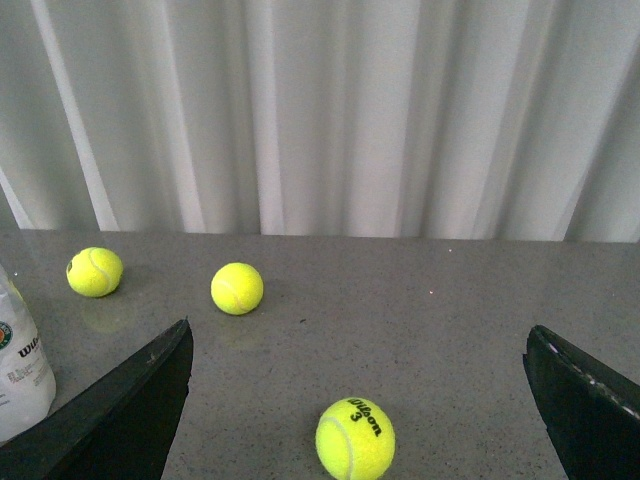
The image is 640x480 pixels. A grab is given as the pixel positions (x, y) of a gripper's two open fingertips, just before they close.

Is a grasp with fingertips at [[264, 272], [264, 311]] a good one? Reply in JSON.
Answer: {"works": false, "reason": "slips"}

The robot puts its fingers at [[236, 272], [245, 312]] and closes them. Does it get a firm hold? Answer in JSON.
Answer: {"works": true}

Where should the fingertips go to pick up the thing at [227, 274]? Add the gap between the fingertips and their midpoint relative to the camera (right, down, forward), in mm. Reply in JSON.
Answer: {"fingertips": [[209, 301], [265, 281]], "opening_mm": 79, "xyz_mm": [-106, 60, 518]}

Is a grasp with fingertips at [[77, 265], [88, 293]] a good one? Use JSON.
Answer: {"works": true}

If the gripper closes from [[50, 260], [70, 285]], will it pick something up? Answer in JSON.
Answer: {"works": false, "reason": "slips"}

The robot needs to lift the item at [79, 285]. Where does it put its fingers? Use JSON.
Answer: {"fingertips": [[62, 285], [124, 259]]}

